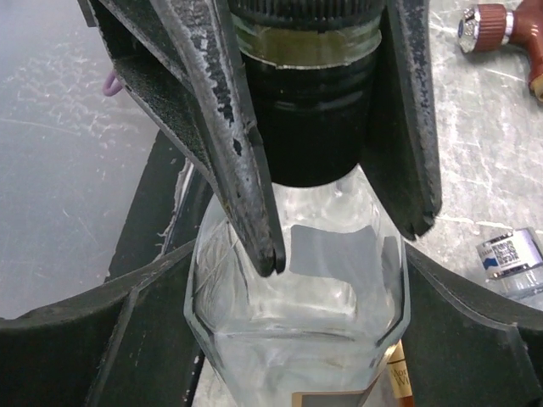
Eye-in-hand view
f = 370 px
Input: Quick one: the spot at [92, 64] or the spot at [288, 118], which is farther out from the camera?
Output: spot at [92, 64]
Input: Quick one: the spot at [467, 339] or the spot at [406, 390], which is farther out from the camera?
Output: spot at [406, 390]
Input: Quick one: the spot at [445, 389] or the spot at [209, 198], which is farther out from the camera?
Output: spot at [209, 198]
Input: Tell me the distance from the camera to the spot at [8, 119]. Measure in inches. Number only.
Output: 19.3
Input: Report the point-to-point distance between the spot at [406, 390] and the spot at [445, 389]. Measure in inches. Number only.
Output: 5.7
